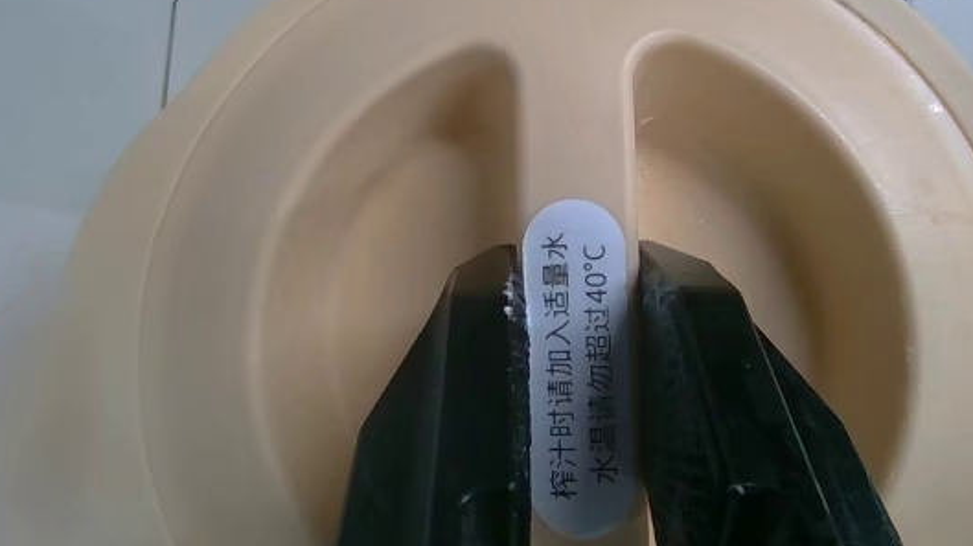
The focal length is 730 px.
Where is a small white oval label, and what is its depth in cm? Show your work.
Pixel: (574, 364)
Edges: (571, 199), (587, 537)
Apparent size = √((587 - 571)² + (537 - 199)²) = 338 px
True size ≈ 4.1 cm
Distance = focal length × true size / apparent size = 730 × 4.1 / 338 = 8.9 cm
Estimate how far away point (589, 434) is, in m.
0.086
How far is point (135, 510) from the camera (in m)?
0.088
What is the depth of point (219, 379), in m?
0.092
